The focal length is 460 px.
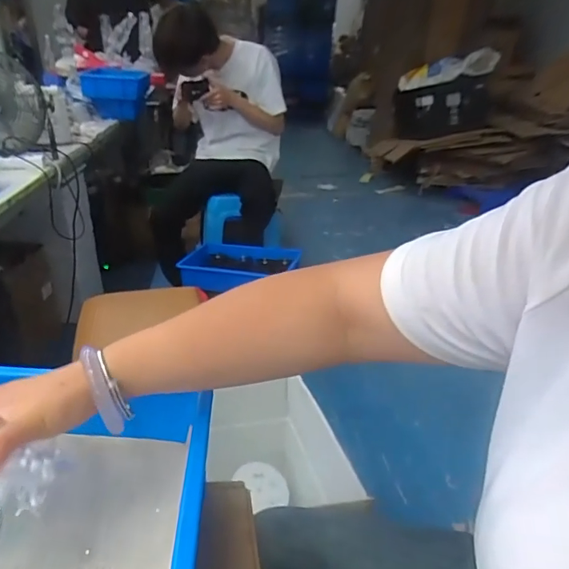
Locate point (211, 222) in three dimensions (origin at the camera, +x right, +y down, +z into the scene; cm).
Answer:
(-29.5, -23.5, 175.1)

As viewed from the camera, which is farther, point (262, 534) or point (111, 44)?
point (111, 44)

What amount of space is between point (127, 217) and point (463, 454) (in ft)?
5.820

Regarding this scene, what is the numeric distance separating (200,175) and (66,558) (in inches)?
63.00

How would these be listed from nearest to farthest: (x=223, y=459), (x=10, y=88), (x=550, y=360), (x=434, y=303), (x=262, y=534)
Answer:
(x=550, y=360) → (x=434, y=303) → (x=262, y=534) → (x=223, y=459) → (x=10, y=88)

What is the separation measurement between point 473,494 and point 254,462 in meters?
0.579

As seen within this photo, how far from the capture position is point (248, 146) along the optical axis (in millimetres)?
1799

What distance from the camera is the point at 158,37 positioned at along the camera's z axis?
1.418 metres

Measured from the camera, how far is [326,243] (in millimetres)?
2607

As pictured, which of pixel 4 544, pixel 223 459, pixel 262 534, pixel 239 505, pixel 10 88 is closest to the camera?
pixel 4 544

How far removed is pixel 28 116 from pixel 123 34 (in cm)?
114.6

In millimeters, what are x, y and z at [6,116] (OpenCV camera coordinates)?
(-736, -442, 1141)

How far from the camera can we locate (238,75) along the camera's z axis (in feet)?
5.264

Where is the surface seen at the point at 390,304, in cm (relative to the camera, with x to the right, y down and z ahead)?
(6.6, 1.3, 30.8)

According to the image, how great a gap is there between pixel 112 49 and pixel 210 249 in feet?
4.128

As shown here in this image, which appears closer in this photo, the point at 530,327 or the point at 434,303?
the point at 530,327

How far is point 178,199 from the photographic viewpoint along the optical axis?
1.787 metres

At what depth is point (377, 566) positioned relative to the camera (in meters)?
0.464

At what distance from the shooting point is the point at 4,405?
11.80 inches

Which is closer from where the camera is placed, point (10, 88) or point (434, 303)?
point (434, 303)

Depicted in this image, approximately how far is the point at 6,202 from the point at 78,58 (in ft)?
4.743

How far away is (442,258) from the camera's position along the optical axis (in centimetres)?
30.0

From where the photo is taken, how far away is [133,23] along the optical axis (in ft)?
6.917
